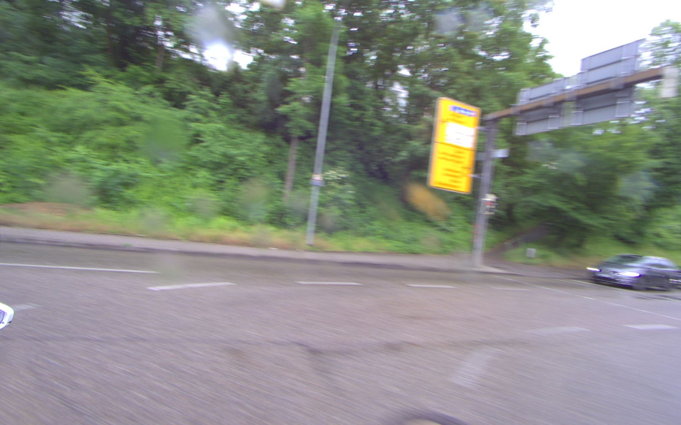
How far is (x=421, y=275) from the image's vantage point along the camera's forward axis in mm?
11282

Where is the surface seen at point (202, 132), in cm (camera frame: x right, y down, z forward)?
(-716, -442, 1792)

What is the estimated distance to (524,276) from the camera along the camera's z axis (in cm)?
1475

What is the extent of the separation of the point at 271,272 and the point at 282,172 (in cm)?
1104

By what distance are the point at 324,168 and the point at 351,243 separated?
5.69 meters

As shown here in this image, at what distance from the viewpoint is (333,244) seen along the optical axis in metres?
14.4

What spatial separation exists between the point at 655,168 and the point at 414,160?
22.7 meters

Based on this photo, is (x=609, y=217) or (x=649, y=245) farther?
(x=649, y=245)

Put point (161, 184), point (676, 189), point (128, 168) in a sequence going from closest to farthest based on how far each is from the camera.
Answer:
point (128, 168) < point (161, 184) < point (676, 189)

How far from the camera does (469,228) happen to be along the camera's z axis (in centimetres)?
2265

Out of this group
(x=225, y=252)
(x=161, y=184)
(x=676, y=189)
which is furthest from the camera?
(x=676, y=189)

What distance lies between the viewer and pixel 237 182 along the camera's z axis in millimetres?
16449

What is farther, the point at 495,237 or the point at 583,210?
the point at 495,237

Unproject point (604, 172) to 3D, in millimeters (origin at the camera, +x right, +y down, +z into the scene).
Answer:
(16356, -2985, 21770)

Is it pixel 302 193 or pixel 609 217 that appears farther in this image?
pixel 609 217

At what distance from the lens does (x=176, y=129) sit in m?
17.5

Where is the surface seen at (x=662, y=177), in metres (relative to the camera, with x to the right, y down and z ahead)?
(26.01, -3.49, 28.42)

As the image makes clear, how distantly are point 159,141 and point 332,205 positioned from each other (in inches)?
364

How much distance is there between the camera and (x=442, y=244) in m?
18.5

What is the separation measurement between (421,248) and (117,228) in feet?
41.6

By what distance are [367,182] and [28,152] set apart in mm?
14869

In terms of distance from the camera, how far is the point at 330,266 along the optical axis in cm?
1110

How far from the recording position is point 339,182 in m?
19.3
